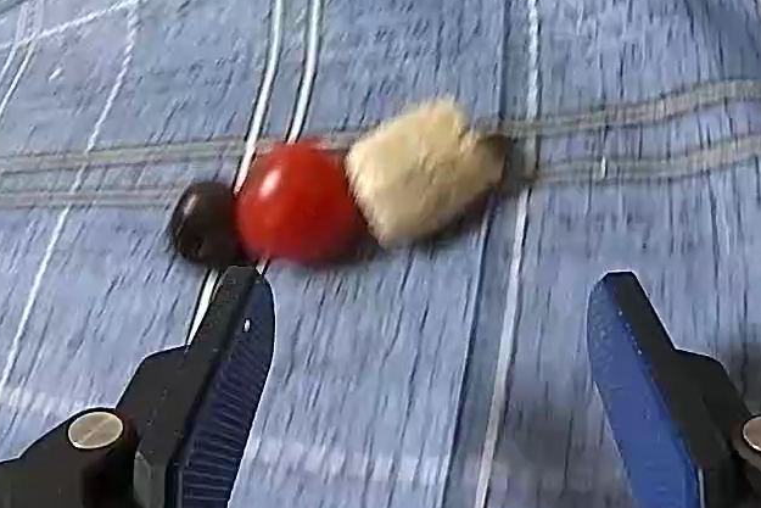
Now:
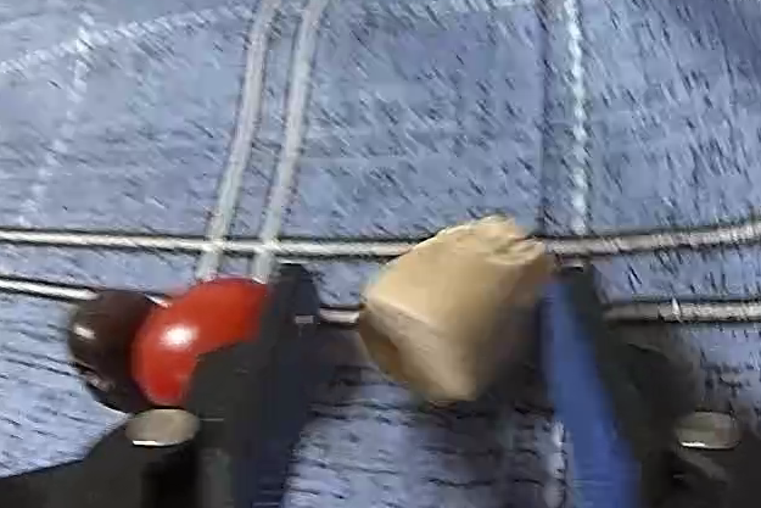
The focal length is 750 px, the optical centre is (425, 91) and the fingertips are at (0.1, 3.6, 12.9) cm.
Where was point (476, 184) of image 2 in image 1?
[452, 87]
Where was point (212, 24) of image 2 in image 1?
out of view
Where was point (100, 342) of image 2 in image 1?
[204, 205]
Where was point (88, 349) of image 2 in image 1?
[191, 213]
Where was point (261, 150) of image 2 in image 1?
[286, 72]
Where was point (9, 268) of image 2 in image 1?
[79, 185]
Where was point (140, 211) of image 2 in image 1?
[191, 127]
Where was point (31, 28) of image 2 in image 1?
out of view
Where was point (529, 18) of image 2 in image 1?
out of view
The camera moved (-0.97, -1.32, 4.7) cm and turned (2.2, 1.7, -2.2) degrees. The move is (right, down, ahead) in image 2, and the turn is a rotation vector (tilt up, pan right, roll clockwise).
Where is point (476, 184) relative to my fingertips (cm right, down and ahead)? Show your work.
Match in image 1: (452, 87)
Lens distortion: small
Corrected for the turn = (452, 87) rotated by (-2.2, -1.7, 2.2) degrees = (429, 116)
Parallax in y = 116 - 184 = -68 px
Pixels from centre = 116 - 91 = 25 px
Depth = (focal length * move down - pixels from centre * move ahead) / parallax = (750 * (-1.32) - 25 * 4.7) / (-68) = (-990 - 117.5) / (-68) = -1107.5 / (-68) = 16.3 cm
Right of the camera = (x - centre x) * depth / focal length = (476 - 425) * 16.3 / 750 = 1.1 cm
Down from the camera = (y - centre y) * depth / focal length = (184 - 91) * 16.3 / 750 = 2.0 cm
Offset = (right, down, depth) - fingertips = (1.1, 2.0, 16.3) - (0.1, 3.6, 12.9) = (1.0, -1.6, 3.4) cm
Would closing now pinch that exact spot? no
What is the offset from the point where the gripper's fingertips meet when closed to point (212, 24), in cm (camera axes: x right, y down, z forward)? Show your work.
Match in image 1: out of view, so can't triangulate
Depth by eye ~ 22.3 cm
Right of the camera ~ -6.5 cm
Down from the camera ~ -2.0 cm
Offset = (right, down, depth) - fingertips = (-6.5, -2.0, 22.3) - (0.1, 3.6, 12.9) = (-6.6, -5.6, 9.4) cm
Would closing now pinch that exact spot? no
